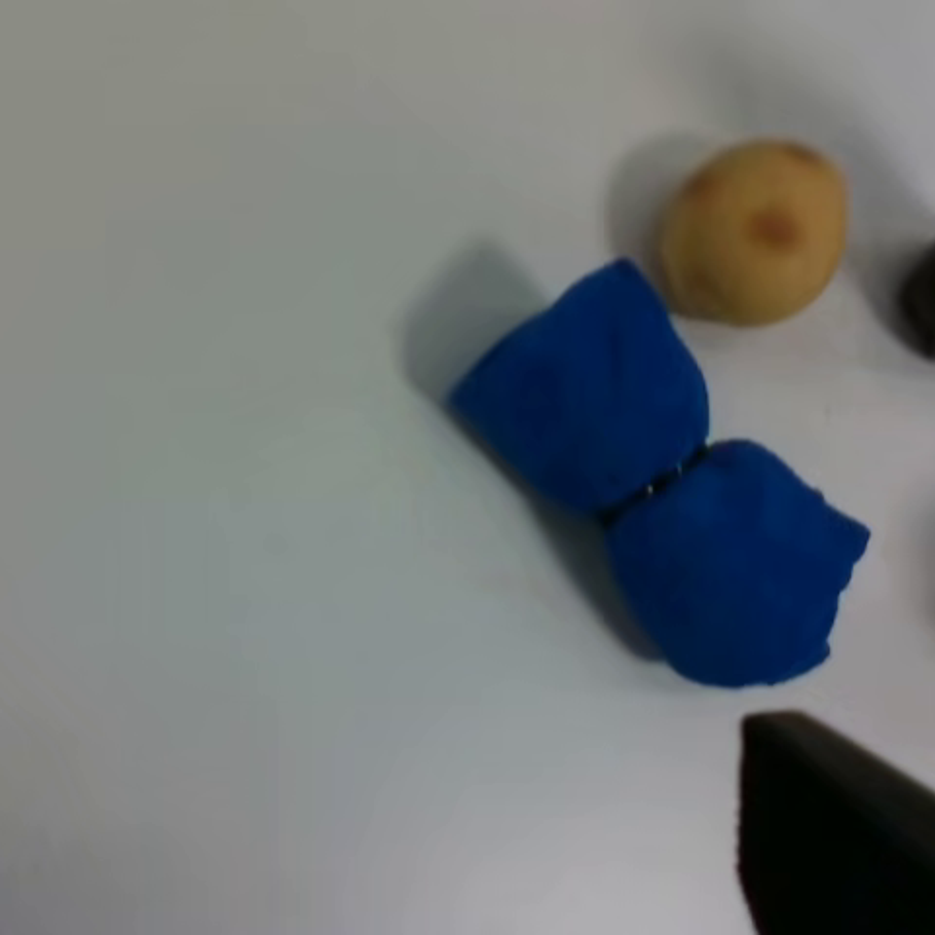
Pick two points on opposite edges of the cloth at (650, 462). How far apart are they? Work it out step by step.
Real size ≈ 15.0 cm
Endpoints: (526, 321), (823, 658)
Size in pixels = √((823 − 526)² + (658 − 321)²) = 449 px
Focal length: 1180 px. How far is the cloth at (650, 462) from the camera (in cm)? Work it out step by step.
Distance from the camera = focal length × real size / size in pixels = 1180 × 15.0 / 449 = 39.4 cm
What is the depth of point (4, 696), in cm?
38.0
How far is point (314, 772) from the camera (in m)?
0.398
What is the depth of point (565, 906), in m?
0.411
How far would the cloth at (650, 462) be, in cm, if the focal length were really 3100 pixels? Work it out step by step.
Distance from the camera = focal length × real size / size in pixels = 3100 × 15.0 / 449 = 103.6 cm
